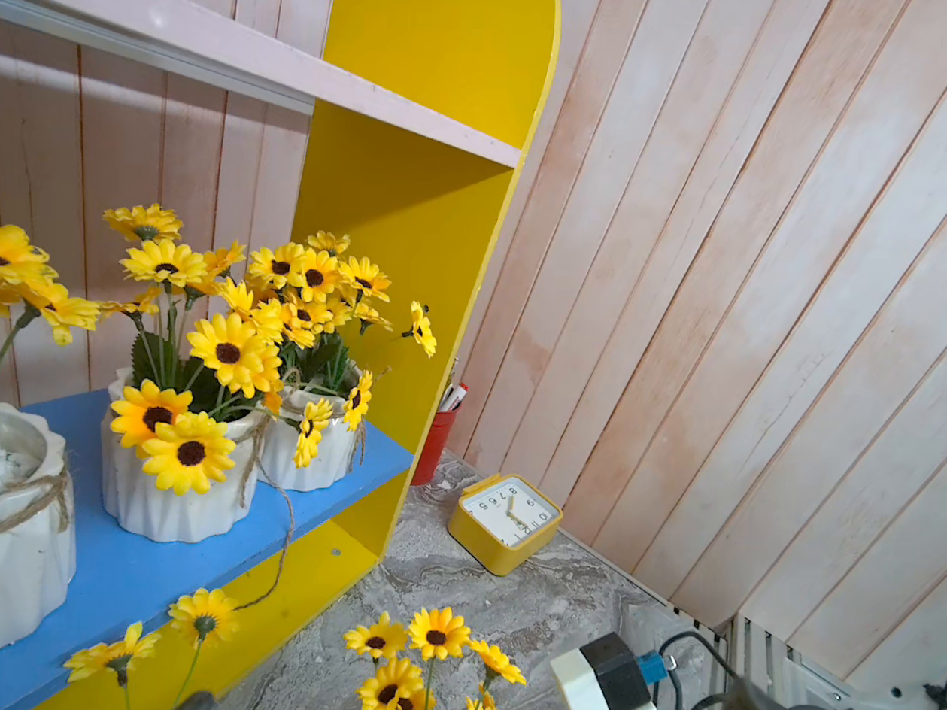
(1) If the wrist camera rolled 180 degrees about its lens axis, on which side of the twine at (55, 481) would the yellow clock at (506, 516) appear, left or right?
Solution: Left.
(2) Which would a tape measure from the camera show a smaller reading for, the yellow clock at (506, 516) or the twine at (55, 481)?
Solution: The twine.
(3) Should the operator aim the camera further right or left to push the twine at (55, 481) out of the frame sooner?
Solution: Right.
